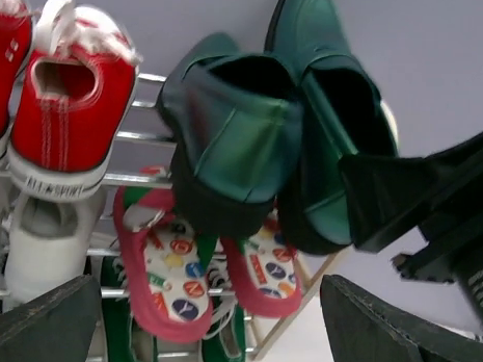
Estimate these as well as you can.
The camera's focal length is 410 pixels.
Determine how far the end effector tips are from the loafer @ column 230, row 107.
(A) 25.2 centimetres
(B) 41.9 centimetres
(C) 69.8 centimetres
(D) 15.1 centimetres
D
